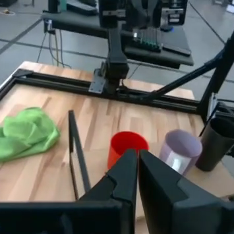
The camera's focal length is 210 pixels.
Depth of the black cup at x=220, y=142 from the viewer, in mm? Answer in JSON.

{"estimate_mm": 496}

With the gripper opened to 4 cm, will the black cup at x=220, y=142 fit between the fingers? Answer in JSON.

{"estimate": false}

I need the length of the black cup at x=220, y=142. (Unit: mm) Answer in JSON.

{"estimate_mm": 143}

